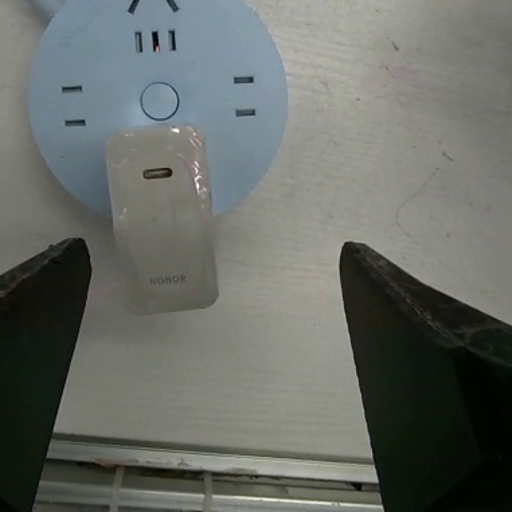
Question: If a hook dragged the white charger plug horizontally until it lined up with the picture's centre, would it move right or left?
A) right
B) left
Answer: A

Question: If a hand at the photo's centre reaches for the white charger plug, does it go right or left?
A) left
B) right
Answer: A

